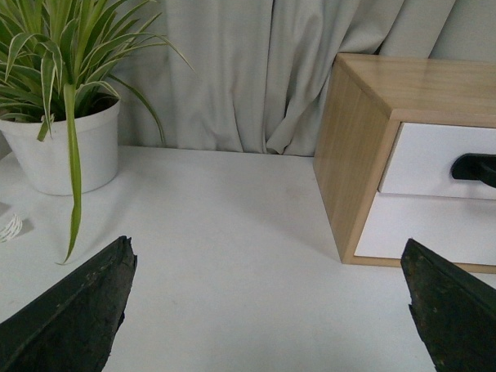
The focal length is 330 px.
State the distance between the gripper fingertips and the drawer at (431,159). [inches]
About 11.7in.
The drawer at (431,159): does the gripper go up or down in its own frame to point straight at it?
Down.
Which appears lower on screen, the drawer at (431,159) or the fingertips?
The fingertips.
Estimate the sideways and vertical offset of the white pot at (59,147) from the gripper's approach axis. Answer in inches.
Left by 9.8in / down by 4.1in.
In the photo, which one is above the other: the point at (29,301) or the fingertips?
The fingertips.
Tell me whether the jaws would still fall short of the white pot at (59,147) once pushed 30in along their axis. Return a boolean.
False
